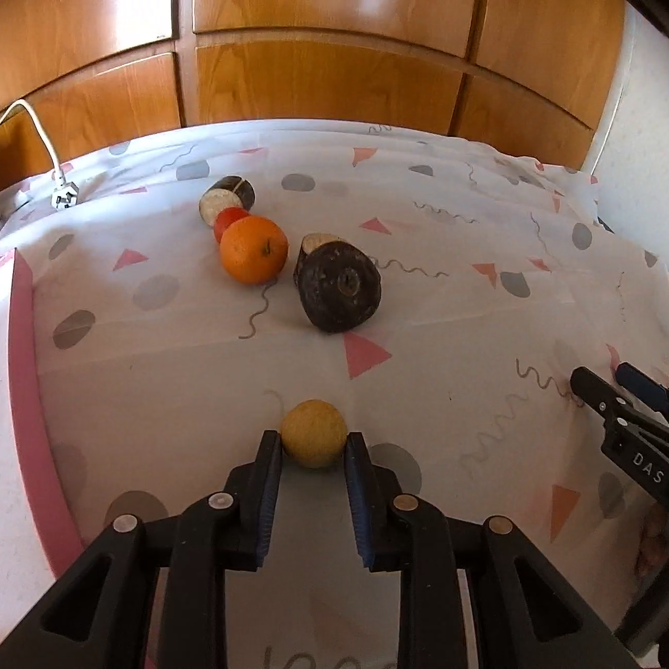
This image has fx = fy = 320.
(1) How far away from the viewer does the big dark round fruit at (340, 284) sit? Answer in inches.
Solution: Its depth is about 5.8 inches.
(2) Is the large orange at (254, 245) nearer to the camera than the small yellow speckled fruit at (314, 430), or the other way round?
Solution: The small yellow speckled fruit.
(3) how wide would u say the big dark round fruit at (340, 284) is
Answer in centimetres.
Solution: Somewhere near 4.1 centimetres.
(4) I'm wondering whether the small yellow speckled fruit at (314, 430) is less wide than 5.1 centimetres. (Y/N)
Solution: Y
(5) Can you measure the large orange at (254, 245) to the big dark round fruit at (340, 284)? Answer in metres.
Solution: Close to 0.051 metres.
